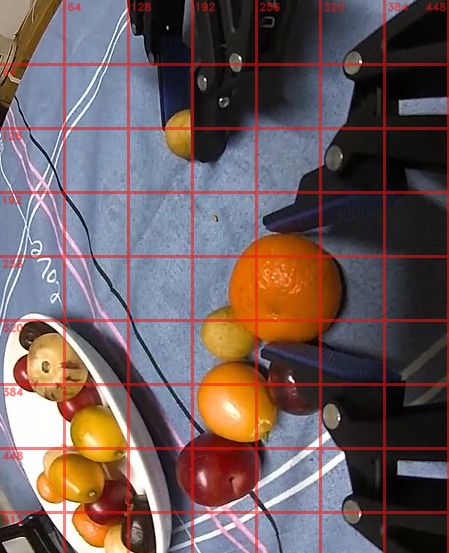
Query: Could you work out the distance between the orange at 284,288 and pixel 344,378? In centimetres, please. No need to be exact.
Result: 4 cm
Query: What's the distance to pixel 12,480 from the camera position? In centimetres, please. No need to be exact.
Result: 37 cm
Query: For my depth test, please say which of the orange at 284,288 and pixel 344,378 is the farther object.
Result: The orange at 284,288
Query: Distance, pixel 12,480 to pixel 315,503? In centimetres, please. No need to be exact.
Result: 50 cm
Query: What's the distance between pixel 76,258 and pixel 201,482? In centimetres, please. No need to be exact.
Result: 19 cm
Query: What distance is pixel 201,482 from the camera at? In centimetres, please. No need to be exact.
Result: 13 cm
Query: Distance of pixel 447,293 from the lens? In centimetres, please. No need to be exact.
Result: 11 cm
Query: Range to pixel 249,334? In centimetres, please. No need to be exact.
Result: 14 cm
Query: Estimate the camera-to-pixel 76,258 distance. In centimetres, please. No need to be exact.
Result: 24 cm
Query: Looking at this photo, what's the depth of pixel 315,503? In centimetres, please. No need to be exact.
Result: 13 cm
